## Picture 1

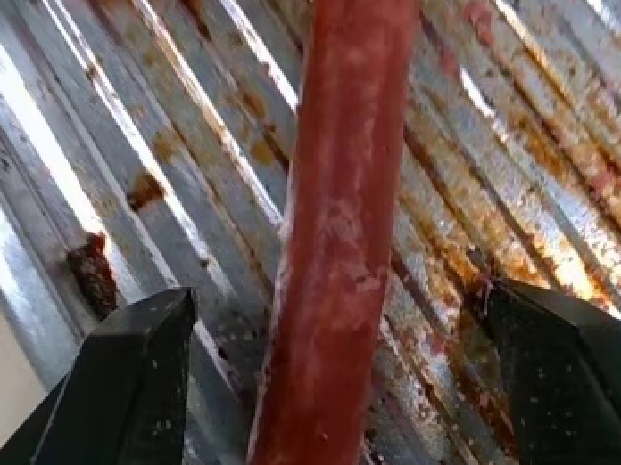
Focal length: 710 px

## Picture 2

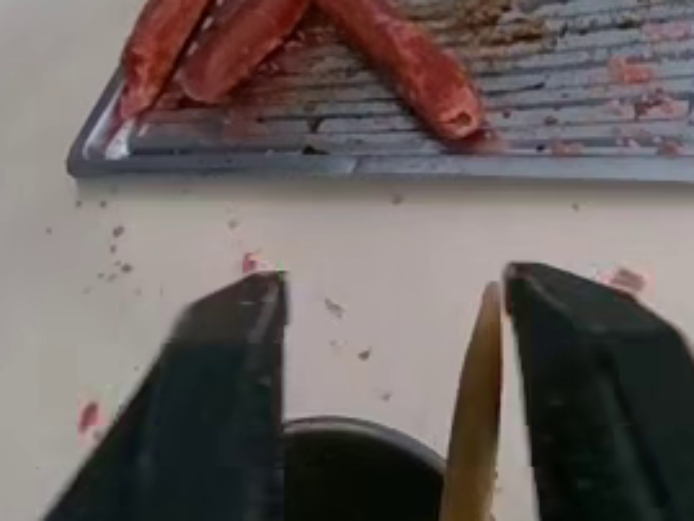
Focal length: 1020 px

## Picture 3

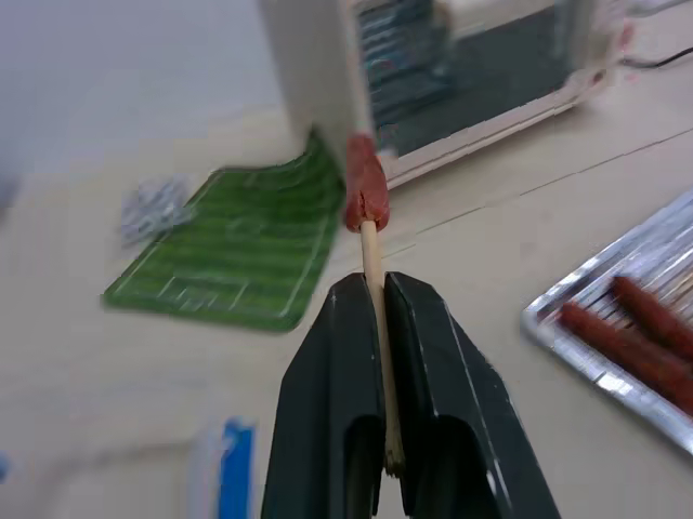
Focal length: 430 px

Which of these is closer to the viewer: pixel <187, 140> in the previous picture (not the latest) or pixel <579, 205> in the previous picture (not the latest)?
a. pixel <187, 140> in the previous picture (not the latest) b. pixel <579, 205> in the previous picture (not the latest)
b
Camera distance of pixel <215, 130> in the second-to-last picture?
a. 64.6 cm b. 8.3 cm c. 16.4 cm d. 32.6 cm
d
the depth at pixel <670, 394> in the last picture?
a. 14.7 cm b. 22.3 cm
b
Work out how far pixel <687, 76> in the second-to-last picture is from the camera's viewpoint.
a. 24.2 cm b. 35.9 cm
a
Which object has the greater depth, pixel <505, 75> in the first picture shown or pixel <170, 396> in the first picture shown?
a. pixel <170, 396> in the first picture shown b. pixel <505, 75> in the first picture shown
b
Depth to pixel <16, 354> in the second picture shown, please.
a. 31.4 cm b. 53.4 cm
a
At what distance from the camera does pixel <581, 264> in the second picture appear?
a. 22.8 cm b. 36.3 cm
a
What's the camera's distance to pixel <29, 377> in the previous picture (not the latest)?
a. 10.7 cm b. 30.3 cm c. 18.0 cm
b
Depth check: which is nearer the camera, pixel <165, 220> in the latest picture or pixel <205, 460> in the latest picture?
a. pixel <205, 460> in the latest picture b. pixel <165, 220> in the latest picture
a
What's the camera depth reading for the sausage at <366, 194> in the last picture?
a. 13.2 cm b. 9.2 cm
a
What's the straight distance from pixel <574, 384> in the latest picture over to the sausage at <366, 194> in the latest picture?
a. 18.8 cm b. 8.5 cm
a
